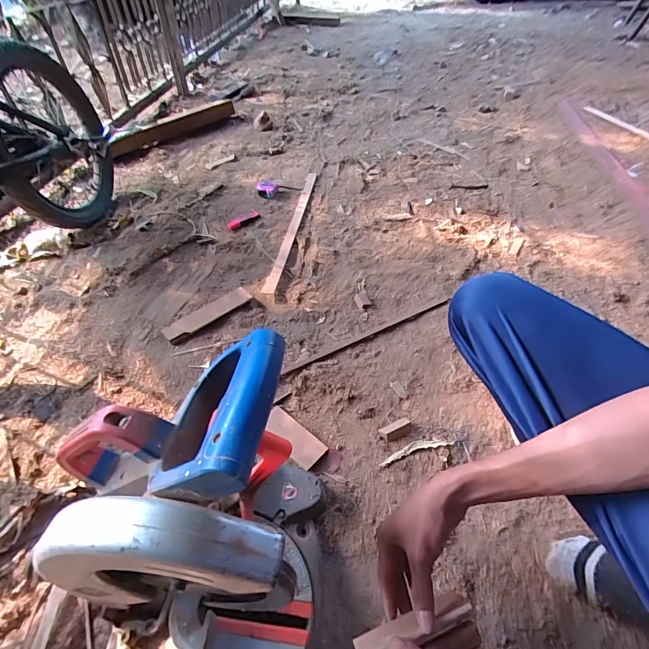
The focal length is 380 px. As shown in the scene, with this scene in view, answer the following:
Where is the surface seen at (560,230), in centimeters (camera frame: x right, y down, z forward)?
(71.1, -28.4, 113.6)

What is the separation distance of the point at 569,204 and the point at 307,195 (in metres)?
0.842

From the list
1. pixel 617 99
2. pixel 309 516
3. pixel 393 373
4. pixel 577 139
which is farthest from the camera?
pixel 617 99

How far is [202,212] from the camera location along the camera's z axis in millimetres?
1114

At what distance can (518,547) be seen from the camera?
53.9 centimetres

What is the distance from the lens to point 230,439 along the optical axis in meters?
0.258

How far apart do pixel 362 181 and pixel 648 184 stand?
37.67 inches

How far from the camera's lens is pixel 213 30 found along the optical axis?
6.779 ft

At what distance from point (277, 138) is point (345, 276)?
84.3 cm

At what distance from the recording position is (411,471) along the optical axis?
621 mm

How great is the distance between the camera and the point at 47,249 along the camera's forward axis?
101.2 cm

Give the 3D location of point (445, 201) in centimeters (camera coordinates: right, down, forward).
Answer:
(38.7, -39.2, 120.8)

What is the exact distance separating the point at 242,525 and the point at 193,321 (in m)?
0.608

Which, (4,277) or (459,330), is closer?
(459,330)

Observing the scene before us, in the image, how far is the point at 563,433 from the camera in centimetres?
36.2

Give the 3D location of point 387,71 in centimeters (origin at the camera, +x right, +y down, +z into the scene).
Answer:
(36.0, -144.5, 215.7)

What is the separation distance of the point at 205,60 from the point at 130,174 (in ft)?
3.681

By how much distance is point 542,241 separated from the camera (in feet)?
3.559

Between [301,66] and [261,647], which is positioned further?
[301,66]

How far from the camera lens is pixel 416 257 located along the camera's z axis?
102.4 centimetres

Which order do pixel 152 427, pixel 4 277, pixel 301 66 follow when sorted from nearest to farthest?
pixel 152 427, pixel 4 277, pixel 301 66

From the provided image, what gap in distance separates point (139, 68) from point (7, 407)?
1.544 metres

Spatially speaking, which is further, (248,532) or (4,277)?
(4,277)
